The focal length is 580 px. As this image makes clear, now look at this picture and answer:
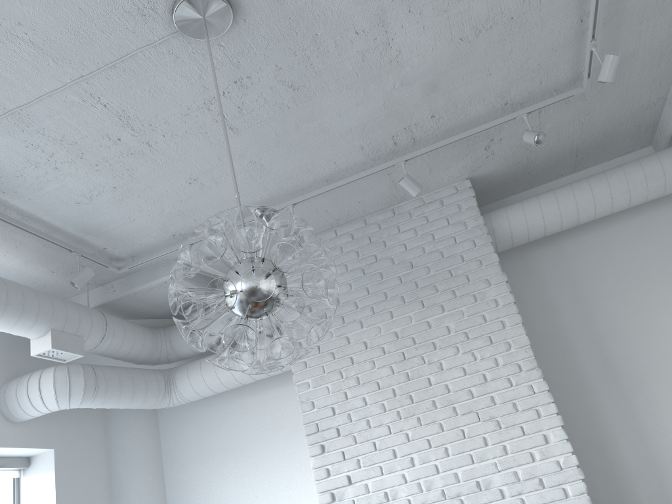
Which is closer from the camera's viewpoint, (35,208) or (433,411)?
(35,208)

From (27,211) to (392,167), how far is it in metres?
2.22

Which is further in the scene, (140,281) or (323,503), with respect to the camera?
(140,281)

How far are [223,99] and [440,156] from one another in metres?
1.62

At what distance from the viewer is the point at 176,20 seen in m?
2.40

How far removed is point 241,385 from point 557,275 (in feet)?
8.56

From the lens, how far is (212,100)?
2.93 meters

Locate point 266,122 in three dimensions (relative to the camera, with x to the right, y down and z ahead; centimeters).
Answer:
(-38, -71, 319)

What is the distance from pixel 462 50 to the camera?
303 centimetres

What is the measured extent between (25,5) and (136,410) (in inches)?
145

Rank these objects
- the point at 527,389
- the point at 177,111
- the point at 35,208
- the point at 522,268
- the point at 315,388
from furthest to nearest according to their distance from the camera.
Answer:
1. the point at 522,268
2. the point at 315,388
3. the point at 527,389
4. the point at 35,208
5. the point at 177,111

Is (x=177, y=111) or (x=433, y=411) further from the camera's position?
(x=433, y=411)

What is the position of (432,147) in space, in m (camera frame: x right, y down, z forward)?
(0.61, -0.66, 3.68)

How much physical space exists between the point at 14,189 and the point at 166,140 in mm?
893

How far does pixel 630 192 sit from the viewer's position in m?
4.03

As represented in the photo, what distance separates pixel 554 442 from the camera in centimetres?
356

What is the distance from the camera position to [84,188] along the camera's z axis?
3.34 m

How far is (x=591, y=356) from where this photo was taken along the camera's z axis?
4.18 meters

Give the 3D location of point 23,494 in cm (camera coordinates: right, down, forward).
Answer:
(-231, 179, 430)

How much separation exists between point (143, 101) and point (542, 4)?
2.01 metres

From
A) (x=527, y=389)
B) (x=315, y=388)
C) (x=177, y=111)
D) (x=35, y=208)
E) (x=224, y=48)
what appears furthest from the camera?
(x=315, y=388)

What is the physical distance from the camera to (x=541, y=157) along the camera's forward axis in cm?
429

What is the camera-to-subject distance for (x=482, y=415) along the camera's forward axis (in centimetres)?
373
